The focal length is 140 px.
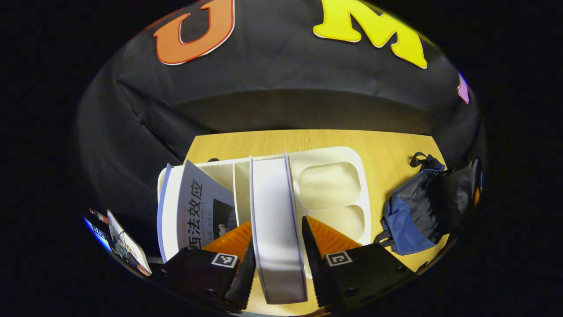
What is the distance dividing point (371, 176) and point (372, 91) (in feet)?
0.91

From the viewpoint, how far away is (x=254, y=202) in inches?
5.20

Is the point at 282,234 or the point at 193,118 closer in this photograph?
the point at 282,234

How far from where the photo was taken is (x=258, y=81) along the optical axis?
0.996 feet

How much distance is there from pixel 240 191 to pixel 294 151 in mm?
263

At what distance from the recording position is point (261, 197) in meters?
0.13

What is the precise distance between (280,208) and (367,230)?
13.8 cm

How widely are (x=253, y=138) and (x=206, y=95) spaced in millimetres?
228

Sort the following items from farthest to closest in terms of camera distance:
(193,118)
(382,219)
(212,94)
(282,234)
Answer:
(193,118) > (212,94) > (382,219) > (282,234)

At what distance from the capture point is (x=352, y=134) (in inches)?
17.14

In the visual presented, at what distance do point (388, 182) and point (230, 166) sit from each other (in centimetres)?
43.1

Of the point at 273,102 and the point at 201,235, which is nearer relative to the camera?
the point at 201,235

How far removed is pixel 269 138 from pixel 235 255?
16.20 inches

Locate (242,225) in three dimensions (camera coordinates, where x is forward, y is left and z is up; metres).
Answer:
(0.128, 0.041, -0.078)

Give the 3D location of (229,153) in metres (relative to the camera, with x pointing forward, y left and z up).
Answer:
(0.436, 0.168, 0.026)

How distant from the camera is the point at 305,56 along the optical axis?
9.26 inches

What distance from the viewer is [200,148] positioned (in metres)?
0.46

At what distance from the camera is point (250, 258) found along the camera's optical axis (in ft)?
0.27

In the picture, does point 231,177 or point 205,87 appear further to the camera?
point 205,87

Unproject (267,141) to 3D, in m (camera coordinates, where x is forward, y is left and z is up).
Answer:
(0.448, 0.044, 0.070)

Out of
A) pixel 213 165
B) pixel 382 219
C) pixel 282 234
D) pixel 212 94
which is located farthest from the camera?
pixel 212 94

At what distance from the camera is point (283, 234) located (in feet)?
0.37

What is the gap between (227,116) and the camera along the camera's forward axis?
41.0cm
